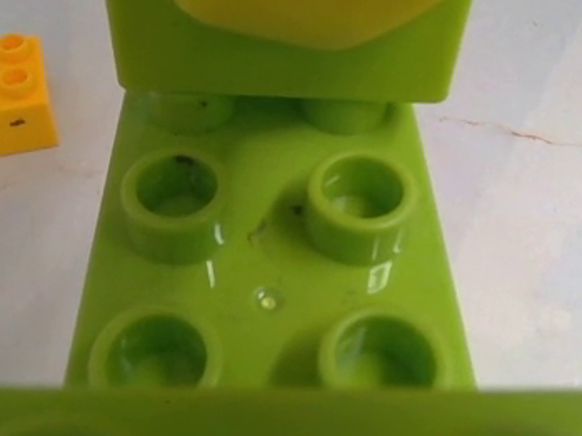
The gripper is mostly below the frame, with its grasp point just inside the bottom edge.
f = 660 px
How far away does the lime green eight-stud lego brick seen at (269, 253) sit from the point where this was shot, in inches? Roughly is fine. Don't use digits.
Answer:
three inches
